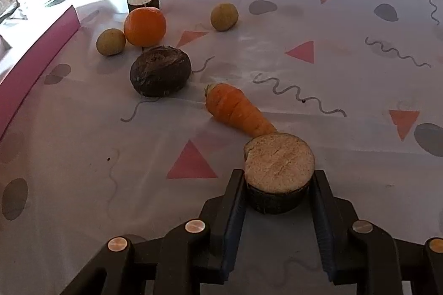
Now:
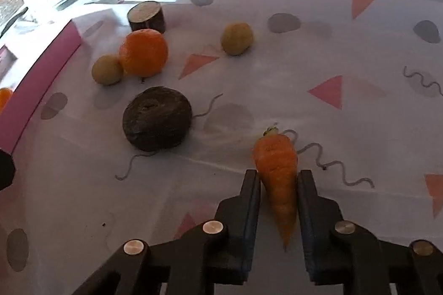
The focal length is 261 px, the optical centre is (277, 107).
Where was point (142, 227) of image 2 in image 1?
[146, 156]
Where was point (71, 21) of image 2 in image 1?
[71, 7]
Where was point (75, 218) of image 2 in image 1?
[80, 158]
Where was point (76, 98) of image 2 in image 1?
[79, 67]
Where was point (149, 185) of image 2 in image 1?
[153, 122]
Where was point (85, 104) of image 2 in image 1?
[89, 70]
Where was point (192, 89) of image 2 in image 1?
[187, 54]
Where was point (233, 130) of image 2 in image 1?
[225, 80]
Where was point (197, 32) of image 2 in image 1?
[188, 16]
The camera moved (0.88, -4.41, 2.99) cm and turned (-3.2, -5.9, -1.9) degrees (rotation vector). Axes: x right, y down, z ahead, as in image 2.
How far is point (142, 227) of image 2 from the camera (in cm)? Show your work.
In image 1: (146, 156)
Lens distortion: too large to triangulate
Estimated depth ≈ 11.1 cm
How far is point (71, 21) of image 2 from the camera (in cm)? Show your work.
In image 1: (71, 7)
Lens distortion: too large to triangulate
Estimated depth ≈ 19.9 cm
